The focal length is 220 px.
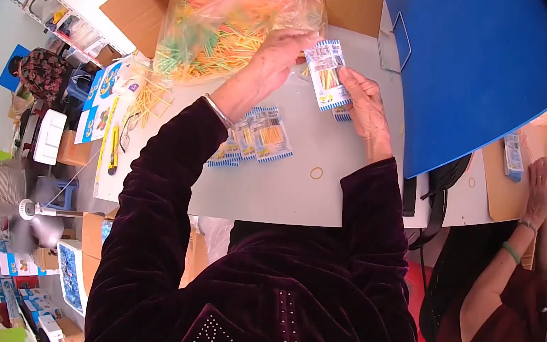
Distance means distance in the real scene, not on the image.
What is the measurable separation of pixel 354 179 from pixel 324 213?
0.263ft

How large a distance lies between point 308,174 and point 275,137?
0.09m

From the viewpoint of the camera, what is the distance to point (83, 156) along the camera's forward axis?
1.33m

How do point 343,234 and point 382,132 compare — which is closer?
point 382,132

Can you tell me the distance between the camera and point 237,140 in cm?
39.9

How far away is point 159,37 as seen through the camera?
422 mm

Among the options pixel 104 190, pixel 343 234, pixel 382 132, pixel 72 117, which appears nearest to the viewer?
pixel 382 132

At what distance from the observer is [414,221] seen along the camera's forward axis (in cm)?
32.2

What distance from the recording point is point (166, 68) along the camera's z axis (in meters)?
0.44

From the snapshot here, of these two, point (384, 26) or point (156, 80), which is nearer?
point (384, 26)

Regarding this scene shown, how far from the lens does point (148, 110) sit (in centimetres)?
48.7

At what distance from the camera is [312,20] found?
1.227ft

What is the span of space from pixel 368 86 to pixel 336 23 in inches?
9.24

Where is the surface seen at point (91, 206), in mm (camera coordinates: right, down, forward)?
(-1532, 295, 1344)

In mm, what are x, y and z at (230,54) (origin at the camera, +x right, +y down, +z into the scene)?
(-100, -281, 464)

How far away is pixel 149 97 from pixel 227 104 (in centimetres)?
38.5

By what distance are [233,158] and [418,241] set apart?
0.42 meters

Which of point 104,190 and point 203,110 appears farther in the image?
point 104,190

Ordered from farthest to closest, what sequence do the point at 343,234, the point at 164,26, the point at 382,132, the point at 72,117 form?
the point at 72,117 → the point at 164,26 → the point at 343,234 → the point at 382,132

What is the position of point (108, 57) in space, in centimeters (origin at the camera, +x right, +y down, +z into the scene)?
(-154.0, -110.2, 139.7)

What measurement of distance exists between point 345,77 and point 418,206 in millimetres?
257

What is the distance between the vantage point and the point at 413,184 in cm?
33.2

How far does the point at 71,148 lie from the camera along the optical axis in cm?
121.8
